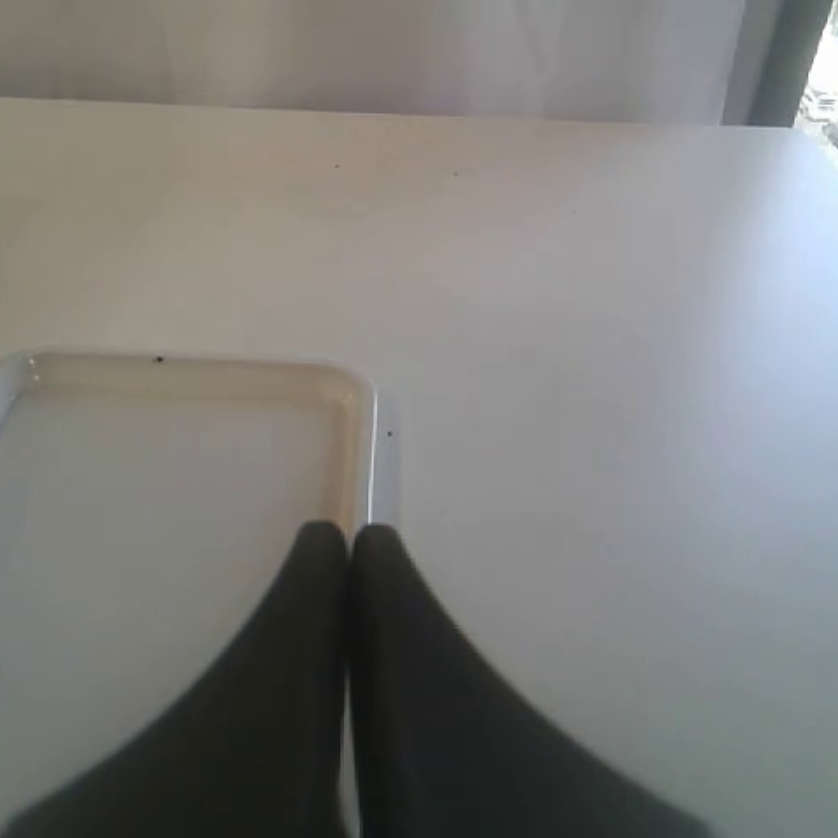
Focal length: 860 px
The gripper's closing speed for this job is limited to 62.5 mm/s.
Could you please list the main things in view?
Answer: White table, shallow pale tray, dark gripper fingers
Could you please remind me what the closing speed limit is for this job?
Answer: 62.5 mm/s
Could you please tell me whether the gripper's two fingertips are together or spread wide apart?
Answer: Together, nearly touching
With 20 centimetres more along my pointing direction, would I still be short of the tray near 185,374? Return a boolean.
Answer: True
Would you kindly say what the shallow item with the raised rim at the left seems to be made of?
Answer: Probably plastic
